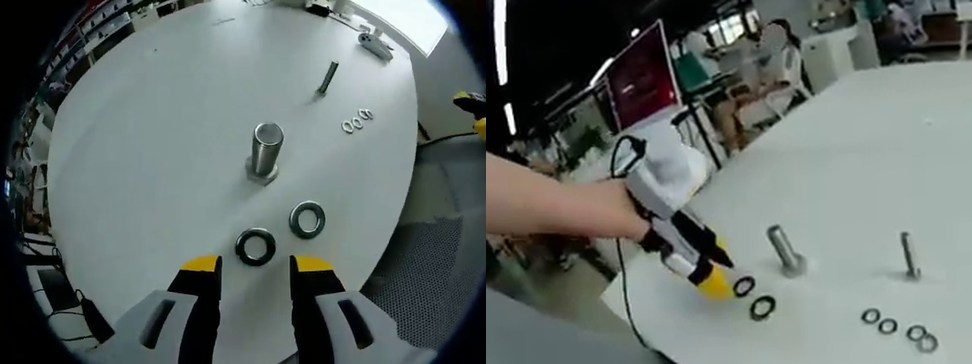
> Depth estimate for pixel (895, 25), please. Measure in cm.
371cm
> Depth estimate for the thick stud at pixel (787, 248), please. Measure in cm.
38cm
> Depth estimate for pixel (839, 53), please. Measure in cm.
363cm
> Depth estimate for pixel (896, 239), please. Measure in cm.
35cm
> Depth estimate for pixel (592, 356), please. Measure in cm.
48cm
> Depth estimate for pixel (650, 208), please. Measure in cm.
34cm
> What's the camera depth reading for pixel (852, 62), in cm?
393cm
